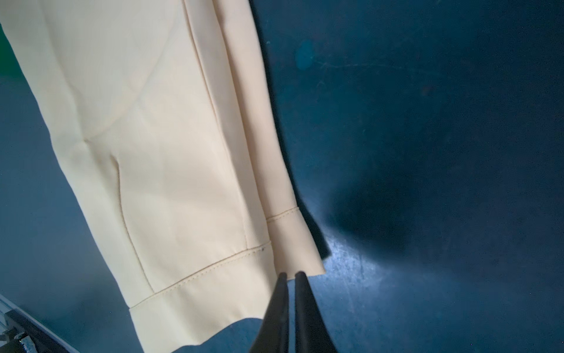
Q1. For the mustard cloth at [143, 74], give the up-or-down offset from the gripper's boresight in the wrist image. I need it in centimeters. Answer in a sentence.
A1. To bring the jaws onto the mustard cloth vertically in the wrist view, the gripper should travel 8.2 cm up.

Q2. Along the approach direction, how far is the mustard cloth past the fingertips (centimeters)? Answer in a sentence.
A2. The approach-axis offset between the TCP and the mustard cloth is 10.5 cm.

Q3. Estimate how far the mustard cloth sits to the left or right of the gripper tips. I need it in centimeters. Answer in a sentence.
A3. Laterally, the mustard cloth lies away from the gripper tips by 10.8 cm to the left.

